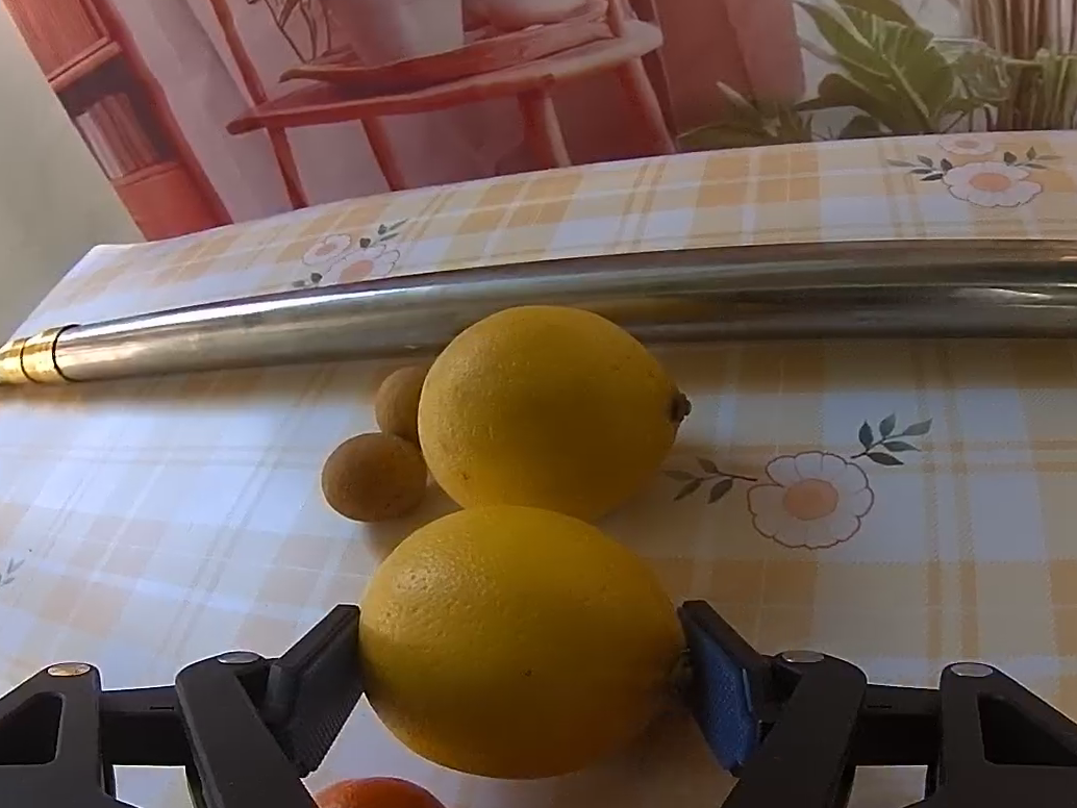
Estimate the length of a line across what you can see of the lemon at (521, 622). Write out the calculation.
Physical size ≈ 4.6 cm
Endpoints: (521, 507), (521, 777)
Size in pixels = 777 - 507 = 270 px
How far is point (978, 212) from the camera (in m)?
0.237
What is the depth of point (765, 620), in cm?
16.8
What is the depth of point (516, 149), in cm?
68.4
